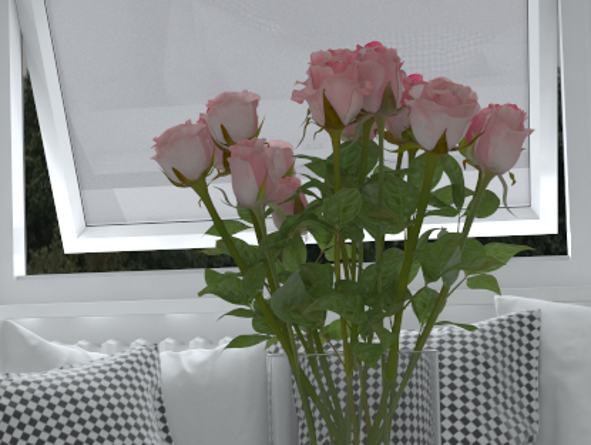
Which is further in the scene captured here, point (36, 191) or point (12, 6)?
point (36, 191)

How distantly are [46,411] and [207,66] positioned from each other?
1.31 meters

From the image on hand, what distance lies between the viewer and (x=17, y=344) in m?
2.26

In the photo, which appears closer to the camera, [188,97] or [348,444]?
[348,444]

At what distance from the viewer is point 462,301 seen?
2.64 meters

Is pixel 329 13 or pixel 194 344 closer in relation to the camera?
pixel 194 344

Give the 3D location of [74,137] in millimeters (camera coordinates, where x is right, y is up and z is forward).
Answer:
(-575, 221, 3272)

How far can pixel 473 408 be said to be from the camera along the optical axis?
218 centimetres

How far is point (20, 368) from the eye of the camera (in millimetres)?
2240

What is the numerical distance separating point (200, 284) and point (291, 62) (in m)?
0.61

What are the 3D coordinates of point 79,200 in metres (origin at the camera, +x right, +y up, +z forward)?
(-0.58, 0.06, 3.34)

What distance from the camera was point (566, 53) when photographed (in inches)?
113

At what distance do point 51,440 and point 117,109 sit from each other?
136 cm

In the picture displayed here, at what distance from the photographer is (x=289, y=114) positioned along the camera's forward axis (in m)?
3.19

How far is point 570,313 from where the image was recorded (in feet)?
7.65

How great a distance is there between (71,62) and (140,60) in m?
0.18

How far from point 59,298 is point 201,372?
737 millimetres

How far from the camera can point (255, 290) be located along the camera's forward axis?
113cm

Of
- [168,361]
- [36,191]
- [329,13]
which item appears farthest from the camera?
[36,191]

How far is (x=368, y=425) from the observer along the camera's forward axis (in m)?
1.13

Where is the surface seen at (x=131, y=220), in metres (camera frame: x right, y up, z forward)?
(-0.44, 0.01, 3.36)

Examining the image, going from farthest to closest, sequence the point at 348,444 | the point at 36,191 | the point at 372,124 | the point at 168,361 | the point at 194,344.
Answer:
the point at 36,191
the point at 194,344
the point at 168,361
the point at 372,124
the point at 348,444

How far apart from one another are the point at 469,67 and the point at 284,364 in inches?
80.1
